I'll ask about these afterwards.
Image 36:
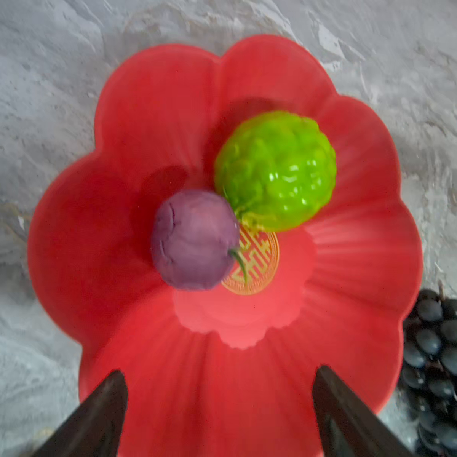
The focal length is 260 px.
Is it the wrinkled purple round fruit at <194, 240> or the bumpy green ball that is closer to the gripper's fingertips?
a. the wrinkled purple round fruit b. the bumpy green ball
a
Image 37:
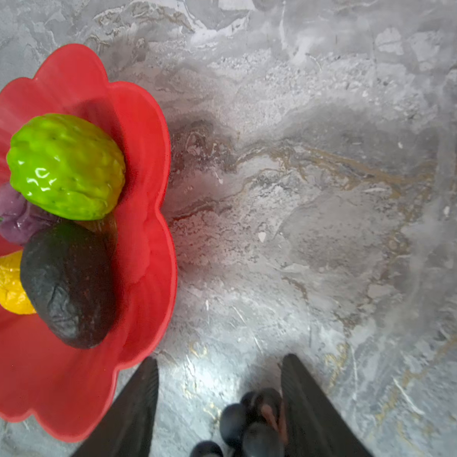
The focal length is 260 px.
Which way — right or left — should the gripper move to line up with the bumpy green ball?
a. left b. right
a
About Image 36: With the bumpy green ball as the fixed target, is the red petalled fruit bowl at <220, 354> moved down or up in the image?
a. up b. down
a
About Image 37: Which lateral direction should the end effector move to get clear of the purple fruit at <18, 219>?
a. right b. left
a
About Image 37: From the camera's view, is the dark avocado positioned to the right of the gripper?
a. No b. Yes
a
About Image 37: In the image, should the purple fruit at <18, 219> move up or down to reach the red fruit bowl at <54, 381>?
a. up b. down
b
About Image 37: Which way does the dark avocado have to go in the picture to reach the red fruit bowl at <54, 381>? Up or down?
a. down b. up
a
